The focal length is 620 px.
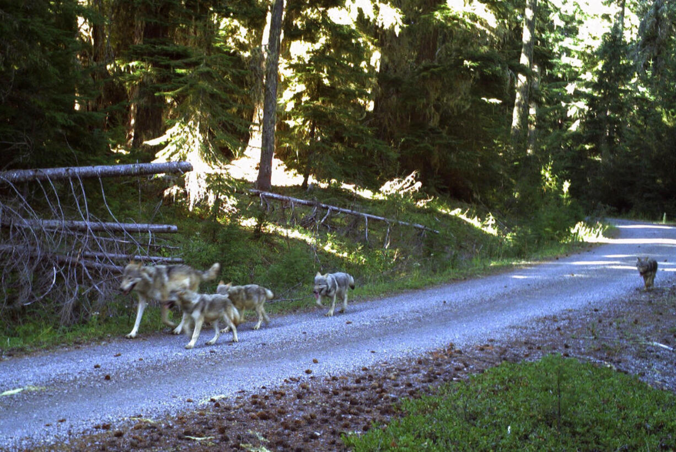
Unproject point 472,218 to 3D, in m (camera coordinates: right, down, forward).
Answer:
(6.13, -0.33, 28.25)

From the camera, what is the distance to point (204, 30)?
18844mm

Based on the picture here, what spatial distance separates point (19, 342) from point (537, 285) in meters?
11.3

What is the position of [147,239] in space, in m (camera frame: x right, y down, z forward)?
(-3.83, 0.27, 12.49)

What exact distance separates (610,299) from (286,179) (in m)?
15.1

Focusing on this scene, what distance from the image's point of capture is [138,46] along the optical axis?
60.6ft

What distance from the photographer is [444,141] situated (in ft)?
91.2

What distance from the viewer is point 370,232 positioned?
21.1 metres

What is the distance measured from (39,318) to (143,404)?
5.16 metres

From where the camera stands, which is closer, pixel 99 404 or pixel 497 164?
pixel 99 404

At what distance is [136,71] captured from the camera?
18.5m

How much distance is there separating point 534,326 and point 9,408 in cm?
813

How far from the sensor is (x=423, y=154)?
28.9 meters

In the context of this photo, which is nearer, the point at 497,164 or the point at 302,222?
the point at 302,222

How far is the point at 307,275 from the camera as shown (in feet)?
48.3

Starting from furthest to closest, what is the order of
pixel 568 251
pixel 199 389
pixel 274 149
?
pixel 274 149 → pixel 568 251 → pixel 199 389

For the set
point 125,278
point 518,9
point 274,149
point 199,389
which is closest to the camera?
point 199,389

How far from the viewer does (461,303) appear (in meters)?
12.9

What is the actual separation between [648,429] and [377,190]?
65.4 feet

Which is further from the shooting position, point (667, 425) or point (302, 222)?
point (302, 222)

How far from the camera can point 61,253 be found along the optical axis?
10836mm

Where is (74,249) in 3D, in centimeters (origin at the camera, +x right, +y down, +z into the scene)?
(-471, 41, 1108)

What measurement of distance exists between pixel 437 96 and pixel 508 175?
6.45 metres
